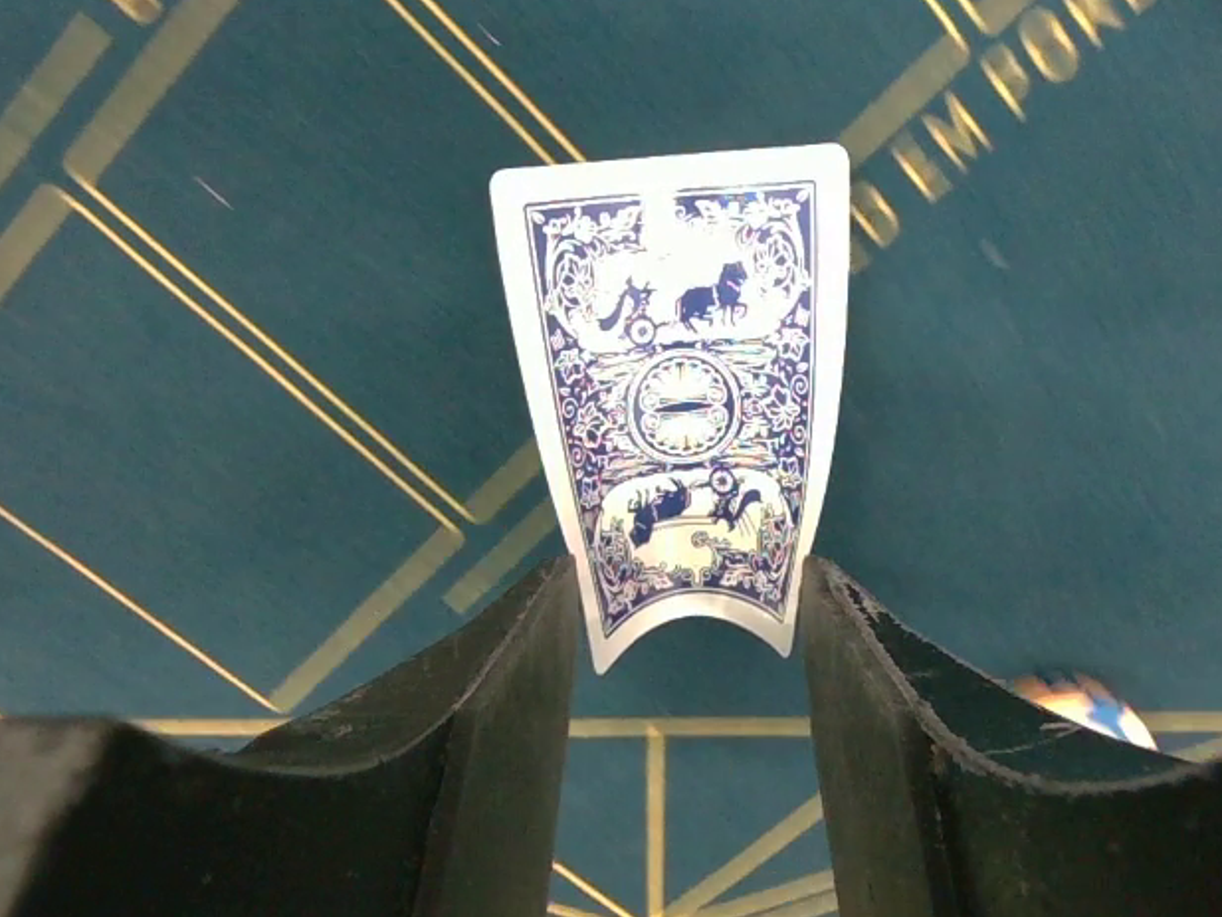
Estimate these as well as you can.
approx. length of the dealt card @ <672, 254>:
0.079 meters.
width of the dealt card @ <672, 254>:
0.051 meters.
